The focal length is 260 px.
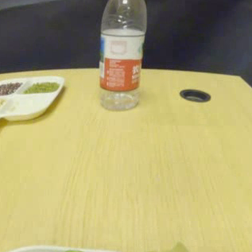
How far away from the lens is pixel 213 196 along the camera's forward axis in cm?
23.3

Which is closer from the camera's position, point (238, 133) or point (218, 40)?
point (238, 133)

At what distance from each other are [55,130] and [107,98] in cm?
10.0

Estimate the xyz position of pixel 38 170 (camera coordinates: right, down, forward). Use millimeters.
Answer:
(-101, 53, 276)

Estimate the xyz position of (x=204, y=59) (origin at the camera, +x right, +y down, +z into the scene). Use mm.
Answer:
(218, -233, 711)

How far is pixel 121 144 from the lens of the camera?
1.048ft

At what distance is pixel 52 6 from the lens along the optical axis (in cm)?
61.8

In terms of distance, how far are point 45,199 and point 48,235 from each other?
48 millimetres

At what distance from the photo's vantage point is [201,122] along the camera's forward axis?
1.225 ft

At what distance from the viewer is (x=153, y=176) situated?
26.5 cm

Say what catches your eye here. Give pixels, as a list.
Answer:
- water bottle (122, 42)

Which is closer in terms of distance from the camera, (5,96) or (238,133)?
(238,133)

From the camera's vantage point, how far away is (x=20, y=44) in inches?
26.15

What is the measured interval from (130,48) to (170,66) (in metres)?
0.396

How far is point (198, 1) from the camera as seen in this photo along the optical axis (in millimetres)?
619

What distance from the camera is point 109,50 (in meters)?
0.360

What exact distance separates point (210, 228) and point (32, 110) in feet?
1.032

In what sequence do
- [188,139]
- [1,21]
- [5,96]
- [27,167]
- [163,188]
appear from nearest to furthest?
[163,188]
[27,167]
[188,139]
[5,96]
[1,21]
